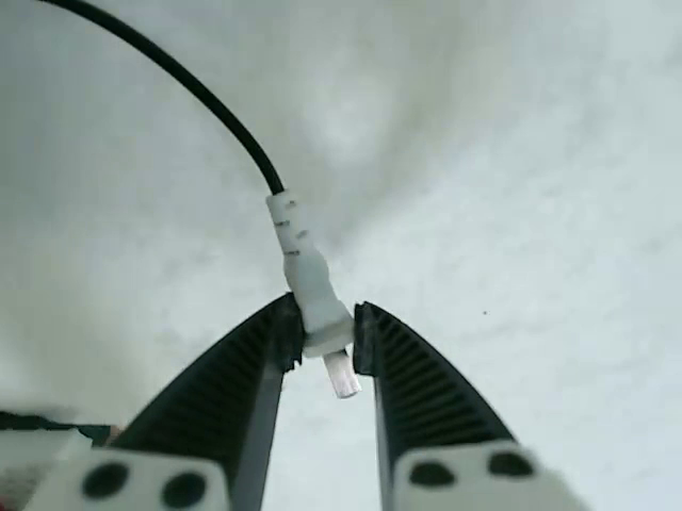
the plug at pixel (308, 287) distance to camera - 12.3 centimeters
viewer distance to the surface at (525, 185) - 13.1 centimeters
the plug at pixel (308, 287) to the surface at (396, 270) dist - 3.6 centimeters
far object the surface at (224, 52) vs the surface at (352, 282) - the surface at (352, 282)
the surface at (83, 254) distance to camera - 15.5 centimeters
direct distance the surface at (224, 52)–the surface at (83, 254) - 8.2 centimeters
